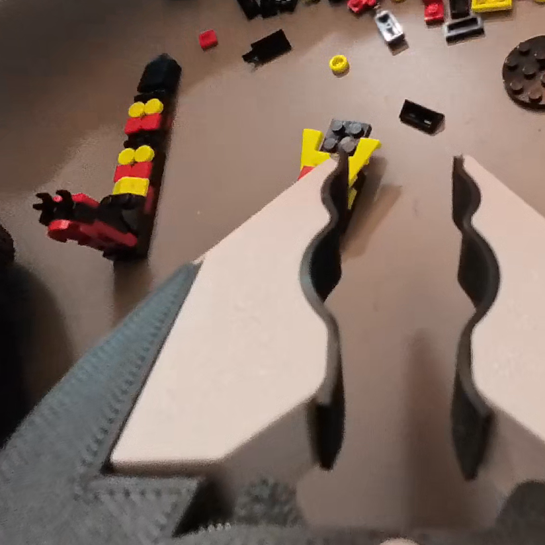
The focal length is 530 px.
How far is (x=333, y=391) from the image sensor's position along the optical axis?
0.248 ft

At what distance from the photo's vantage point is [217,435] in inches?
2.85

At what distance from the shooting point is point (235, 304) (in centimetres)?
9.0

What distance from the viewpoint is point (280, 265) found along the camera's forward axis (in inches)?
3.79

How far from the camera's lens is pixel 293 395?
7.5cm

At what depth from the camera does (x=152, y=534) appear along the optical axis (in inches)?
2.56

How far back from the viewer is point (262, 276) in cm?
9.5

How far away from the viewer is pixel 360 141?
0.186 metres

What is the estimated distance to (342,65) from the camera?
217mm
